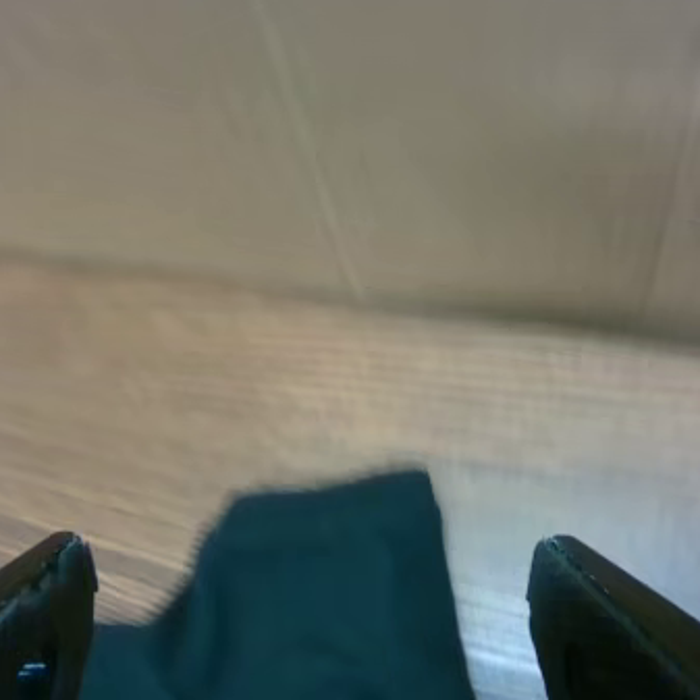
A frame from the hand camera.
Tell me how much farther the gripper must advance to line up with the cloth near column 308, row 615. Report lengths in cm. Around 13.4cm.
